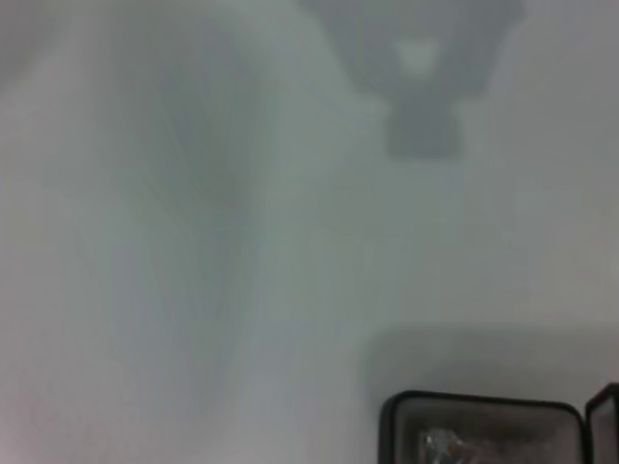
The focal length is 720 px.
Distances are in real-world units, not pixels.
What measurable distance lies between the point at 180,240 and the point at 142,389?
53 mm

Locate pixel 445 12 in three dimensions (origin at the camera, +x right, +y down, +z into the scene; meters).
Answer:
(0.053, -0.086, 0.285)

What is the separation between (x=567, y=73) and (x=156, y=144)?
161 millimetres

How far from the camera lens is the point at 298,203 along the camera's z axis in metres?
0.262

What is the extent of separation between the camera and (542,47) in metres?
0.286

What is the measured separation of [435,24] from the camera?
28.2cm

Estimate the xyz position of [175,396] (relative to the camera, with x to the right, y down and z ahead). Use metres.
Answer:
(-0.045, 0.055, 0.243)

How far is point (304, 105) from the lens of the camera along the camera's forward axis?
0.879 feet

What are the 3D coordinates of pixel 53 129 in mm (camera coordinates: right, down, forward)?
(-92, -37, 260)

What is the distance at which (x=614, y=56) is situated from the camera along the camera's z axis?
0.291 meters

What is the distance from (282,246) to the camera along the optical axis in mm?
259

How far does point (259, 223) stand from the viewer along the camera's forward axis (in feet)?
0.849

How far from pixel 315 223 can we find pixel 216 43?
0.254 ft

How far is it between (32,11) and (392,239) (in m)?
0.158

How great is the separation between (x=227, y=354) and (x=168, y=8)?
0.431ft

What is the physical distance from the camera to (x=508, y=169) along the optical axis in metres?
0.273

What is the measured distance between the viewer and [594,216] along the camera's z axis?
0.277 metres

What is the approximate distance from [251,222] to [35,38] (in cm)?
10.6
